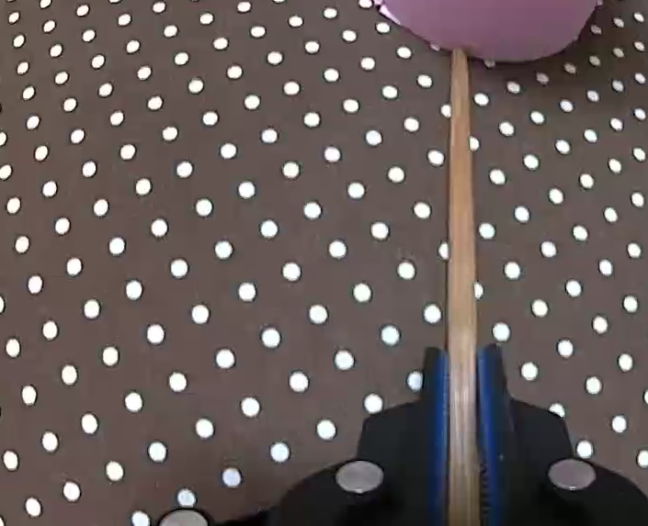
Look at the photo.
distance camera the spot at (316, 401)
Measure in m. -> 0.119
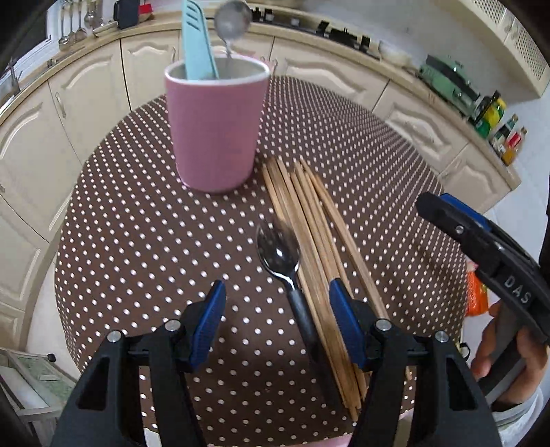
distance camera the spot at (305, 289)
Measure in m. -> 0.161
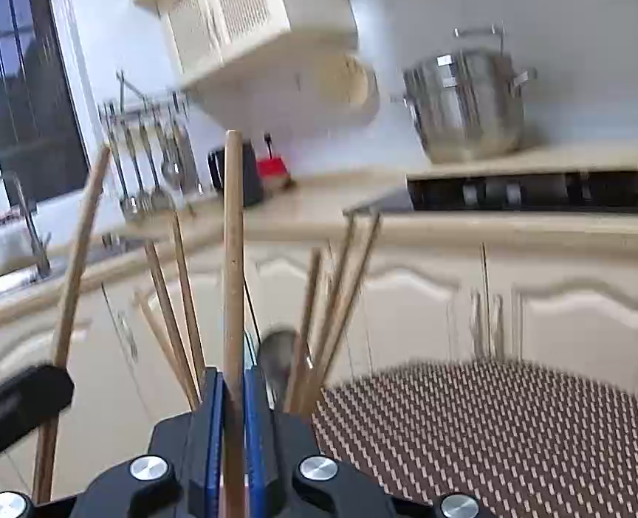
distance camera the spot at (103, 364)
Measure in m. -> 1.078
